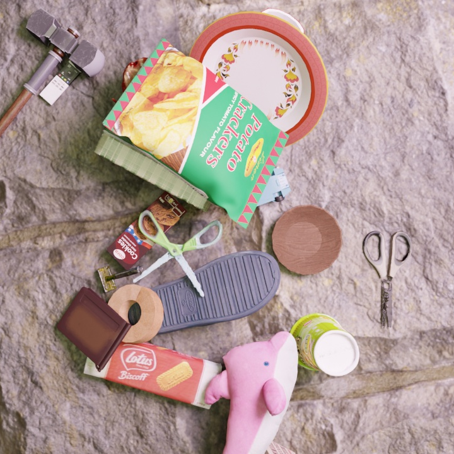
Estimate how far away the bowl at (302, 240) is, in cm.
97.3
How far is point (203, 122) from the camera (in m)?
0.810
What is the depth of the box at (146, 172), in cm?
93.6
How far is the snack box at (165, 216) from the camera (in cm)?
97.5
